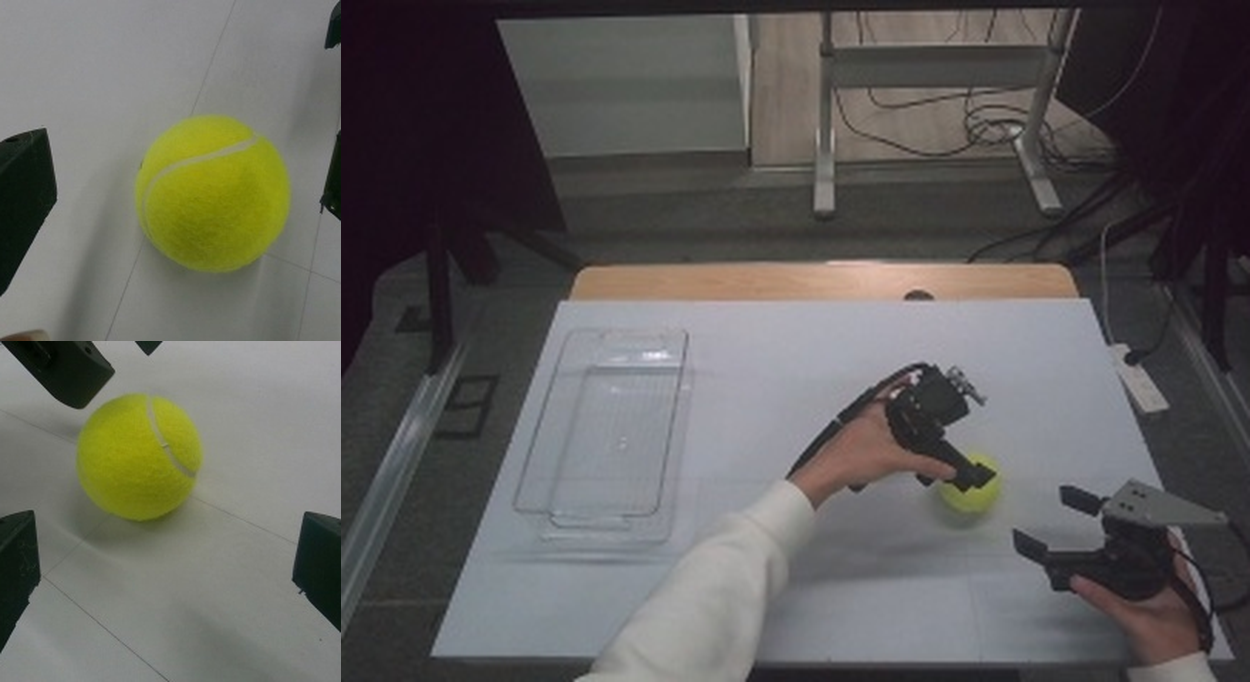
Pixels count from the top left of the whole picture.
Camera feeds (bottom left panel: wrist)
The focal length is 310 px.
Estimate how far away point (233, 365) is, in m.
0.303
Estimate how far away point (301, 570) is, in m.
0.081
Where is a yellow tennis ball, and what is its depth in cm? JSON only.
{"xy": [141, 456], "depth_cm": 13.8}
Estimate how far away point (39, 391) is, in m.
0.311
